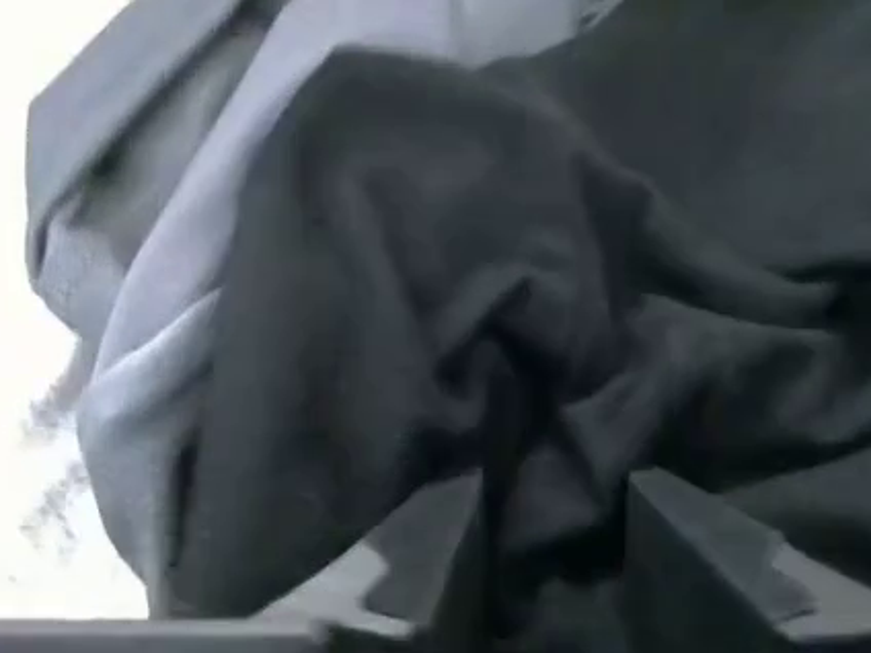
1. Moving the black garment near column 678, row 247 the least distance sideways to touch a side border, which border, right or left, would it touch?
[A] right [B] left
A
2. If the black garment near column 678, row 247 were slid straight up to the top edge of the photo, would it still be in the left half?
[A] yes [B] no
B
